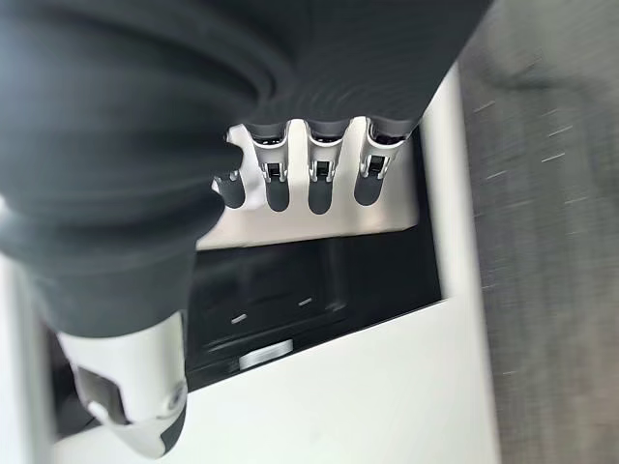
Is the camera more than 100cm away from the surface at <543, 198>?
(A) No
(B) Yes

(A) No

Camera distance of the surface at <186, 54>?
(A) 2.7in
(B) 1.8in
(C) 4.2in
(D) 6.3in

(B) 1.8in

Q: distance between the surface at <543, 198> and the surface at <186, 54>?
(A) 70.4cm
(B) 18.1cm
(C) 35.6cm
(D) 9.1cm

(A) 70.4cm

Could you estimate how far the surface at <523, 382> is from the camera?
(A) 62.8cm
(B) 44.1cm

(A) 62.8cm

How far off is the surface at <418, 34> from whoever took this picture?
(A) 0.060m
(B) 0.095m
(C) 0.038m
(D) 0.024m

(A) 0.060m

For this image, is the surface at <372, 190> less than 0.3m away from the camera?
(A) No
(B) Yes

(B) Yes

